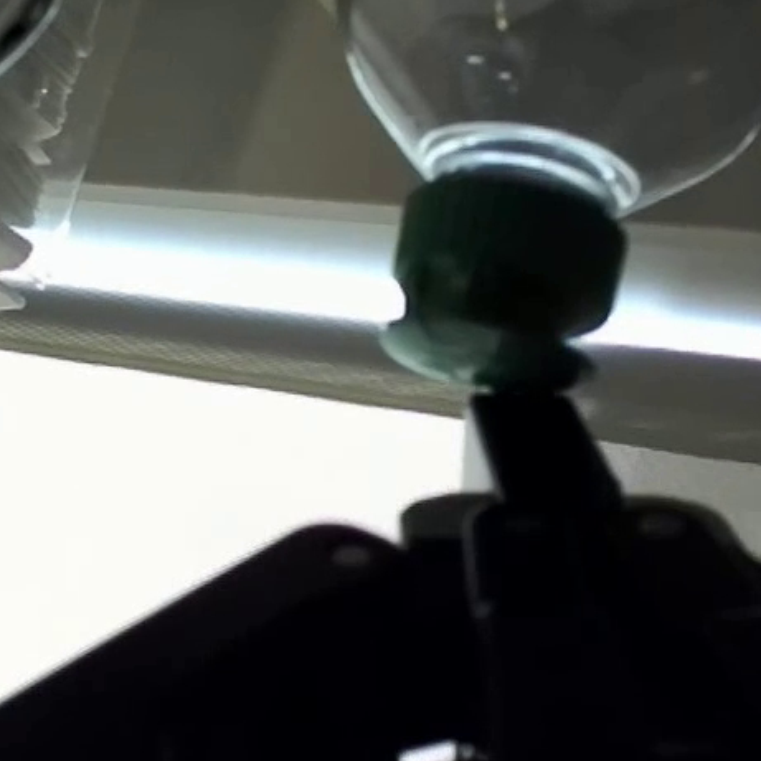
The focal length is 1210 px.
Question: Find the distance between the green lid seen at (504, 273) and the camera.
(A) 15.0 centimetres
(B) 9.4 centimetres
(C) 3.7 centimetres
(D) 5.9 centimetres
Answer: (A) 15.0 centimetres

Question: Judging by the image, how wide do you think the green lid seen at (504, 273) is?
(A) 1.4 centimetres
(B) 2.9 centimetres
(C) 0.6 centimetres
(D) 0.3 centimetres
Answer: (B) 2.9 centimetres

Question: Could you estimate how far the bottle seen at (562, 10) is from the camera?
(A) 15.2 centimetres
(B) 22.6 centimetres
Answer: (A) 15.2 centimetres

Question: Between the green lid seen at (504, 273) and the bottle seen at (562, 10), how far is it?
(A) 3.4 centimetres
(B) 5.2 centimetres
(C) 2.2 centimetres
(D) 8.0 centimetres
Answer: (A) 3.4 centimetres

